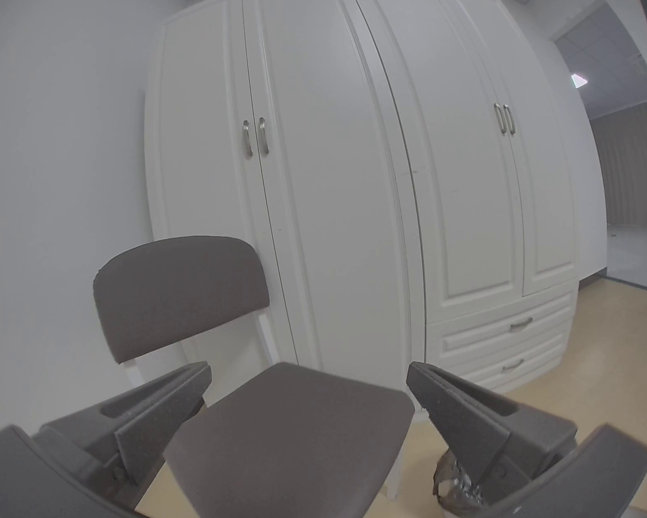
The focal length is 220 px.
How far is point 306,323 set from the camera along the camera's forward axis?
23.78 inches

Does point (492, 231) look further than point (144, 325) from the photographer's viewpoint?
Yes

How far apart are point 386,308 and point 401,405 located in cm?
28.9

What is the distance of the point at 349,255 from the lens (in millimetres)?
576

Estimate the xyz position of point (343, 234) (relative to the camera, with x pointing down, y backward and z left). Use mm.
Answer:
(-64, -568, -53)

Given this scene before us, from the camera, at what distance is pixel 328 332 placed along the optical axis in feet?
1.997

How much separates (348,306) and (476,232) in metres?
0.439

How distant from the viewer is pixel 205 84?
49.7 cm

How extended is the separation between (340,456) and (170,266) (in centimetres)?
44.6

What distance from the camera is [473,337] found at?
0.613 metres

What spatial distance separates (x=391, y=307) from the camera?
59.7cm

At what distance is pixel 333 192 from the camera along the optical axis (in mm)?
553

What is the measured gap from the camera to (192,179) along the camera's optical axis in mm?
543

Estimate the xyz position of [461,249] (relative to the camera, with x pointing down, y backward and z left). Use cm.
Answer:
(-2.7, -57.5, -40.4)

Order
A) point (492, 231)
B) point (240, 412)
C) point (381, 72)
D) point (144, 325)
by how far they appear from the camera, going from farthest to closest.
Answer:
point (492, 231), point (381, 72), point (240, 412), point (144, 325)

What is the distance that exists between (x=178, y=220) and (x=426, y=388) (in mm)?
700

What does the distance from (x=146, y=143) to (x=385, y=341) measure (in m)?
0.998

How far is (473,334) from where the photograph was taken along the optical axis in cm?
61.1

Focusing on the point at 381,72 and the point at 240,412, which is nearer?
the point at 240,412

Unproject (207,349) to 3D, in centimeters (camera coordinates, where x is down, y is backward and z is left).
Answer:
(29.7, -61.3, 37.6)

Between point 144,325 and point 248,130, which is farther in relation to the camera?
point 248,130

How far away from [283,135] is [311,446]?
68.9 cm

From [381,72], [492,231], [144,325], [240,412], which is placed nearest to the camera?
[144,325]
